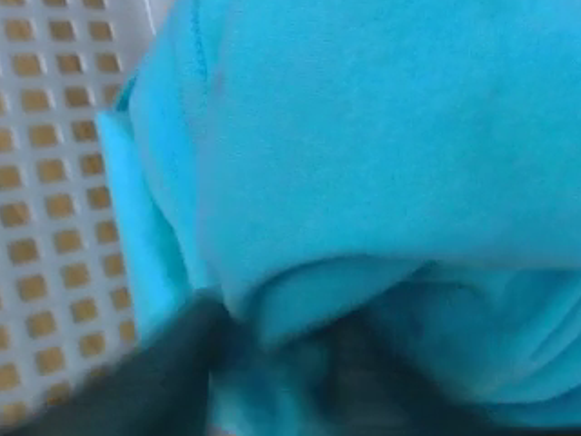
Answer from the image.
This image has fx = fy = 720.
For the spot at [233, 387] versus the spot at [64, 266], the deeper object is the spot at [64, 266].
Along the camera's viewing axis, the spot at [246, 235] is 120 millimetres out.
The spot at [491, 231] lies at roughly 112 millimetres from the camera.
Between the spot at [322, 31] and the spot at [416, 100], the distance is 20 millimetres.
Measured in 3D, the distance from the spot at [64, 266] to the spot at [491, 231] is 136 millimetres.
The range from the camera to the spot at [322, 31] is 118 millimetres.
Measured from the camera, the spot at [416, 100] is 112 millimetres away.
